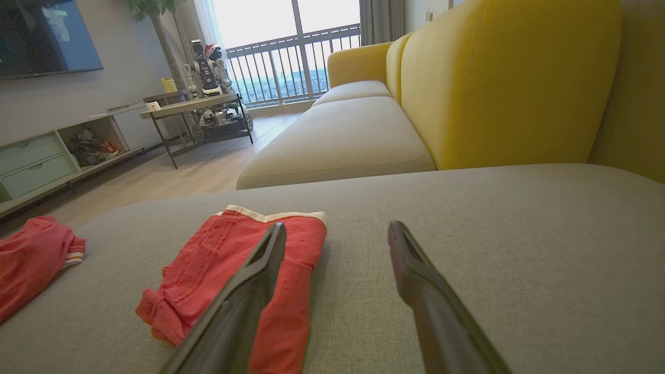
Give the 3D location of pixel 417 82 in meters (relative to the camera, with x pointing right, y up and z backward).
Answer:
(0.310, 0.457, -0.930)

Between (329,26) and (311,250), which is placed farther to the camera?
(329,26)

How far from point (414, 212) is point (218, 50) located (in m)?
3.927

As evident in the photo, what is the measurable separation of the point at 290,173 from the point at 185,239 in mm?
367

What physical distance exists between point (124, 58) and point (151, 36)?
55.6cm

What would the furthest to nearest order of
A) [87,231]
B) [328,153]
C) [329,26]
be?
1. [329,26]
2. [328,153]
3. [87,231]

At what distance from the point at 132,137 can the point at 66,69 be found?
27.76 inches

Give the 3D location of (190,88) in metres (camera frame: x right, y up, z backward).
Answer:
(-1.532, 1.291, -2.721)

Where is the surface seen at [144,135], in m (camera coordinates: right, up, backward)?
(-1.826, 0.699, -2.439)

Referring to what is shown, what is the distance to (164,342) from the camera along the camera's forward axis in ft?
0.764

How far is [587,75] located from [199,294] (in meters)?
0.733

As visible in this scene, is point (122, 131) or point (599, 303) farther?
point (122, 131)

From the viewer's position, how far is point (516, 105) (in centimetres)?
51.2

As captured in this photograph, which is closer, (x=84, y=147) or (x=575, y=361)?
(x=575, y=361)

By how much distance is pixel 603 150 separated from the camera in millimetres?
520

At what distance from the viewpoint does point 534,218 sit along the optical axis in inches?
11.84

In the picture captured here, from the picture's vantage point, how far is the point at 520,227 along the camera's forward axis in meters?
0.289

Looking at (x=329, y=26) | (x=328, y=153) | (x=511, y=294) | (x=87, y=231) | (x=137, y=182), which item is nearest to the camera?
(x=511, y=294)

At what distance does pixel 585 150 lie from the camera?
0.535 m

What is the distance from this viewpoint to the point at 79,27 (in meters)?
2.110

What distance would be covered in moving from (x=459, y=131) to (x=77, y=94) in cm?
312.9

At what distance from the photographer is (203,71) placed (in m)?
2.671

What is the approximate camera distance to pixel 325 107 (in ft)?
4.715
